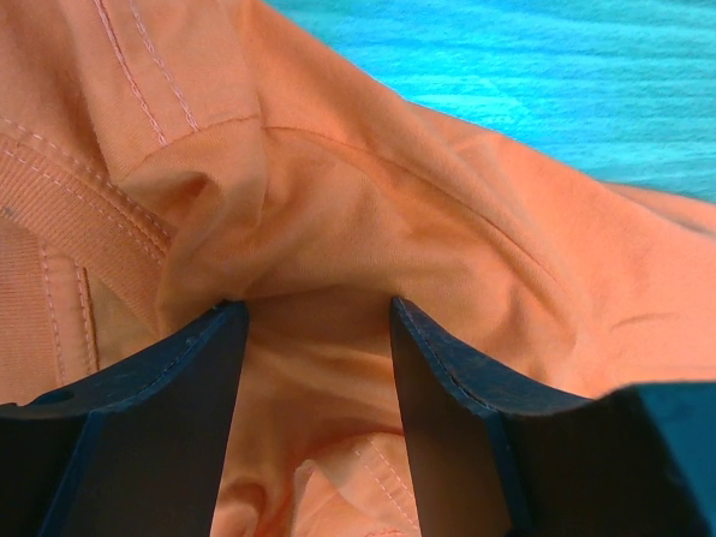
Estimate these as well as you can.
<question>Can you see if the cloth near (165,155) is left of the fingertips?</question>
<answer>Yep</answer>
<question>Would the cloth remain out ahead of the end effector after it moves 2.9 cm forward?</question>
<answer>Nope</answer>
